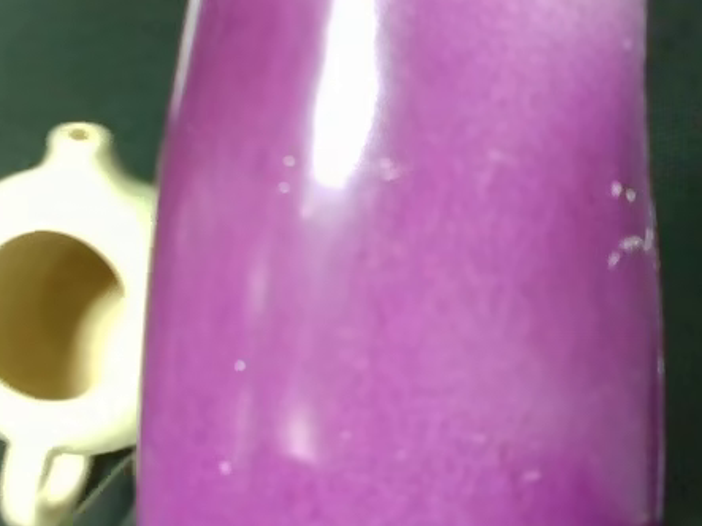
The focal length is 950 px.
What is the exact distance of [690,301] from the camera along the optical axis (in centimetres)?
31.6

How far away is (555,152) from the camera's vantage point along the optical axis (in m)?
0.071

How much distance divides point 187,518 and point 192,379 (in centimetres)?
1.1

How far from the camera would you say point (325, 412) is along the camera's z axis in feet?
0.222

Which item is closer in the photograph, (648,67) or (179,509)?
(179,509)

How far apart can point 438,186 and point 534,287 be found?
0.010 meters

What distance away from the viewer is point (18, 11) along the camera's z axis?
0.321m

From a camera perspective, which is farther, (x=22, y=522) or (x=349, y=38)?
(x=22, y=522)

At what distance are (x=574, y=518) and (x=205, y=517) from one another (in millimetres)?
28

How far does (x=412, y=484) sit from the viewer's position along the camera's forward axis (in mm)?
68

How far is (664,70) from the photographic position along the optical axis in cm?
31.4

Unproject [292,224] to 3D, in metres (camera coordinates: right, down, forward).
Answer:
(-0.004, -0.003, 0.069)

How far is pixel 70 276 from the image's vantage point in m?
0.297

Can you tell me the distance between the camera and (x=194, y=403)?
0.072m

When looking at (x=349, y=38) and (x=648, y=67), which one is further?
(x=648, y=67)

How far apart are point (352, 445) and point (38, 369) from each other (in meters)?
0.237

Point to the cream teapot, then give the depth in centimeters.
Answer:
(29, 314), 28.8 centimeters

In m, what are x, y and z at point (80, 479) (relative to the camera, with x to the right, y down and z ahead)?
(-0.082, 0.066, 0.289)

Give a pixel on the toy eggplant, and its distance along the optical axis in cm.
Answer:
(403, 336), 6.8 cm
